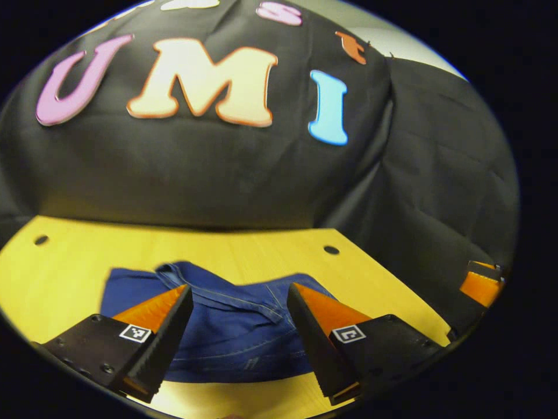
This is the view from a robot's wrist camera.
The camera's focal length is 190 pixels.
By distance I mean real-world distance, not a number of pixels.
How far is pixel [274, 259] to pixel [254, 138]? Around 33.1cm.
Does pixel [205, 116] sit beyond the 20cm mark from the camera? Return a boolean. True
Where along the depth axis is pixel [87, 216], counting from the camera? Around 28.8cm.
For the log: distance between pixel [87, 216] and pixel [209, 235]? Around 35.6cm.
